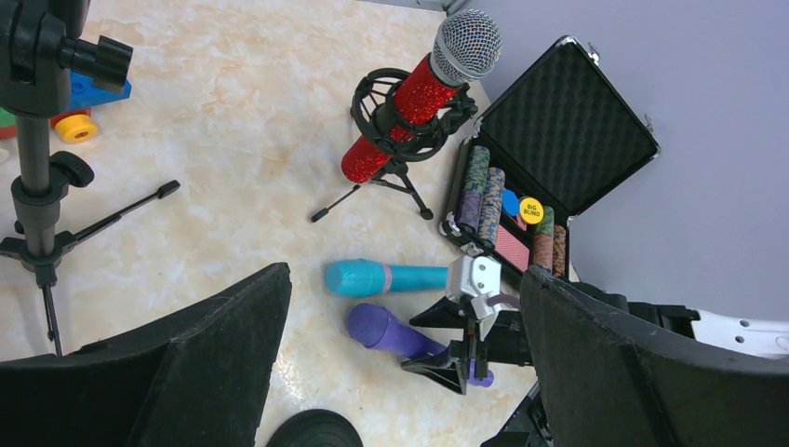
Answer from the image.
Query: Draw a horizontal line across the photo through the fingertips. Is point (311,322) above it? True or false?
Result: False.
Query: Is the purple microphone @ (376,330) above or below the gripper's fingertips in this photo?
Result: The purple microphone @ (376,330) appears below the gripper's fingertips in the photo.
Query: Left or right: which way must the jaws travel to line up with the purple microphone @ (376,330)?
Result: Easy: left.
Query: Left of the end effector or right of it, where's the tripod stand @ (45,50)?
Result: Left, no doubt.
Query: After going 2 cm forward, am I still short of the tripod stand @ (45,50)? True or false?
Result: true
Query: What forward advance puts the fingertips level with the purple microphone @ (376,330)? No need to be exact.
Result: 11 cm more.
